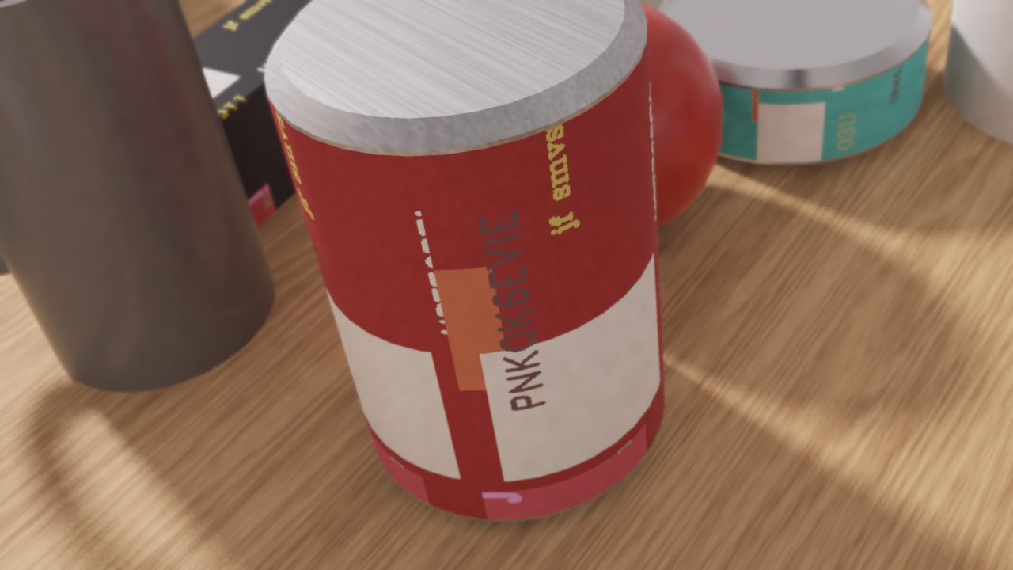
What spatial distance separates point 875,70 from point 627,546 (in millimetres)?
163

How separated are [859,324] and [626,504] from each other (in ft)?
0.273

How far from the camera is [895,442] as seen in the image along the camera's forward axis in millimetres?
266

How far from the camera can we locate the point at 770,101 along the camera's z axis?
331 mm

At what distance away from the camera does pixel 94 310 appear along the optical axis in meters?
0.291

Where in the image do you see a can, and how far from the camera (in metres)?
(810,74), 0.326 metres

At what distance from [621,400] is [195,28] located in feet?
1.000

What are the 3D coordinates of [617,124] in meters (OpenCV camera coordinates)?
(0.020, -0.029, 0.204)

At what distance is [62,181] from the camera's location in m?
0.265

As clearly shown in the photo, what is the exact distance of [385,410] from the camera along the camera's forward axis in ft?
0.812

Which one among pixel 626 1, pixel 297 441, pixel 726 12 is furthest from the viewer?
pixel 726 12

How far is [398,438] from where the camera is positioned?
0.824ft

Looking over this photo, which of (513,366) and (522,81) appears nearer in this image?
(522,81)

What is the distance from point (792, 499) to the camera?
0.843 feet

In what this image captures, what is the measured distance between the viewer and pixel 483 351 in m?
0.221

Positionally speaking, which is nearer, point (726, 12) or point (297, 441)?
point (297, 441)

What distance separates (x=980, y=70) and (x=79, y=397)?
11.01 inches

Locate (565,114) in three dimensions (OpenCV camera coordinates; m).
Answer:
(0.010, -0.029, 0.193)
